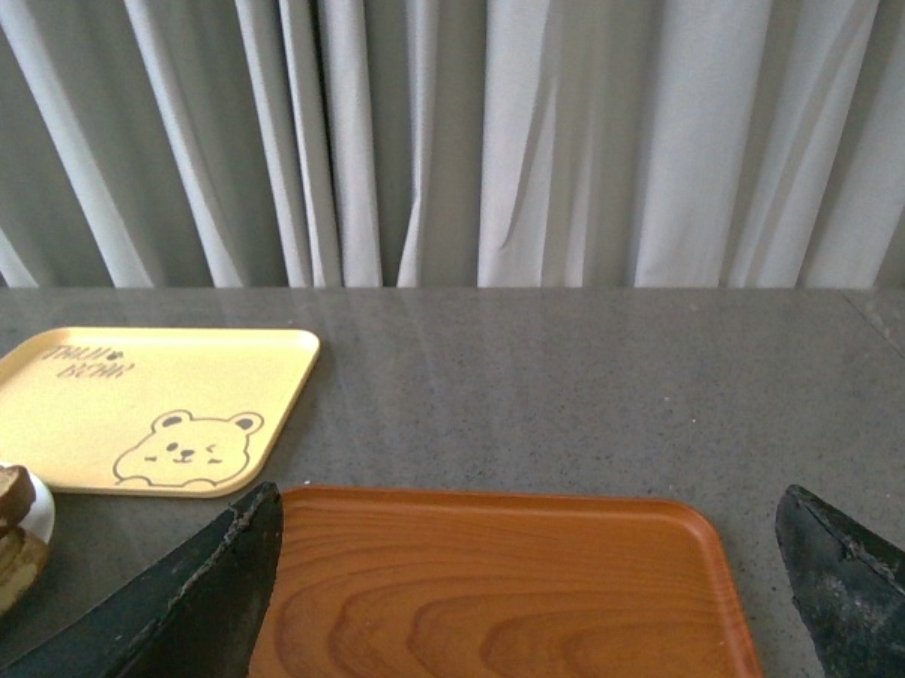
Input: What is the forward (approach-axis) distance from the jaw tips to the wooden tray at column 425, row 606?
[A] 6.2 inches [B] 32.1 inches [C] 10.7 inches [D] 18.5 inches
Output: A
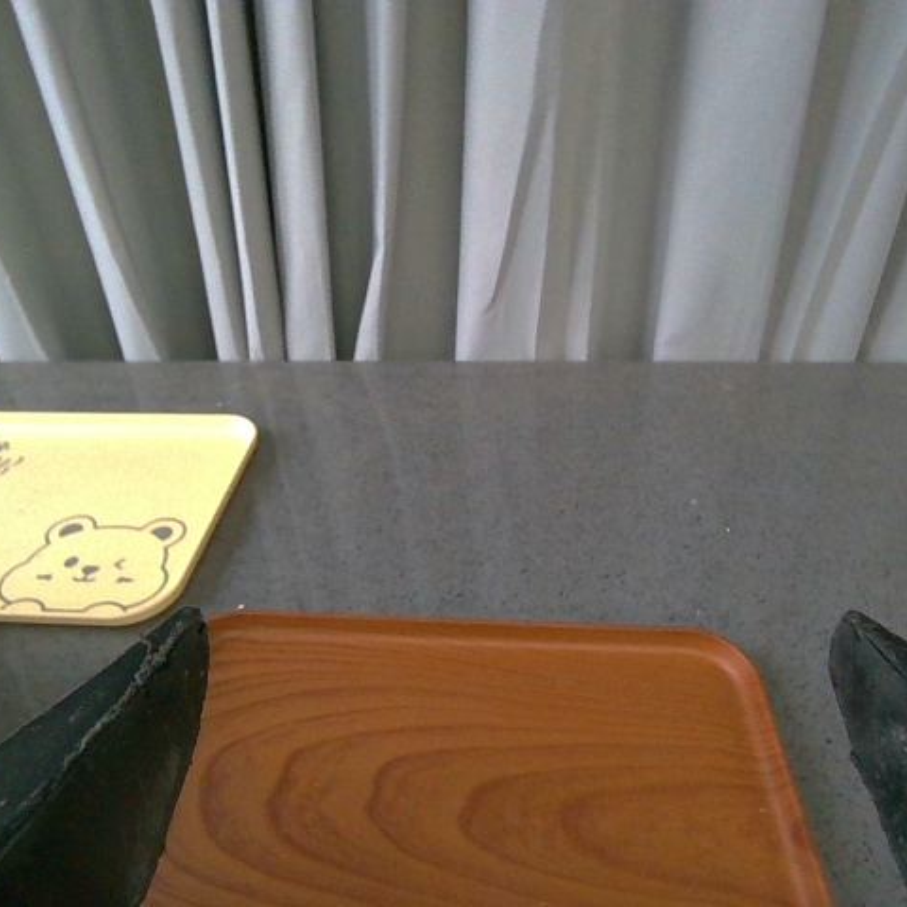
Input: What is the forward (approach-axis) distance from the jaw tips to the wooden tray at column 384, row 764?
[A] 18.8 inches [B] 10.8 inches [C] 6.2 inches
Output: C
